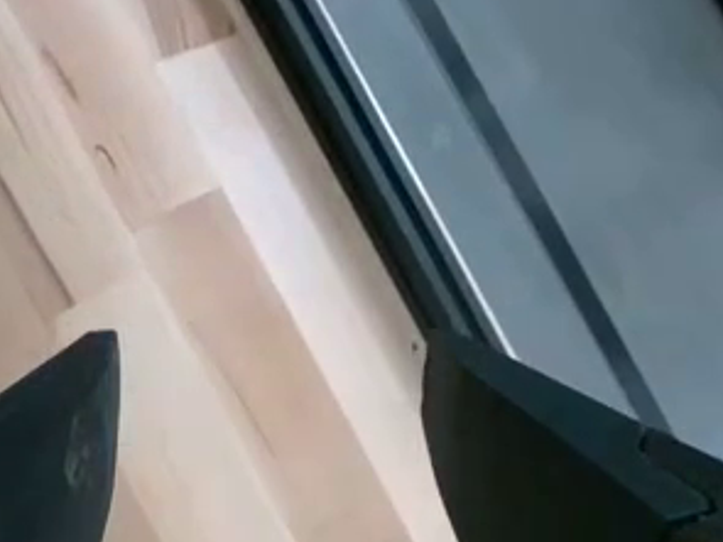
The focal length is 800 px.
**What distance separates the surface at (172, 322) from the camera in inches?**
approximately 11.1 in

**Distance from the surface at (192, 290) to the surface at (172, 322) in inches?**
approximately 0.6 in

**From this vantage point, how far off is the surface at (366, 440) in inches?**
approximately 12.6 in

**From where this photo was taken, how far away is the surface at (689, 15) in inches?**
approximately 93.2 in

